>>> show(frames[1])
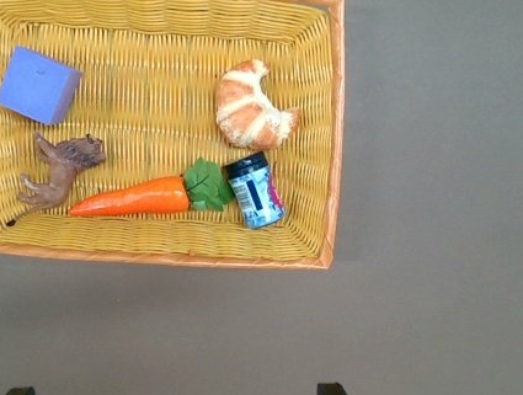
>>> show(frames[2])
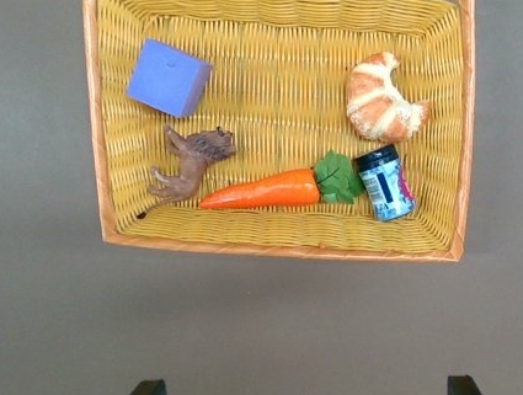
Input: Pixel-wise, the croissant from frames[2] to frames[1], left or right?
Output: Left
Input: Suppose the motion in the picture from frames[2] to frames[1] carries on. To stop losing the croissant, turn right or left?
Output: Left
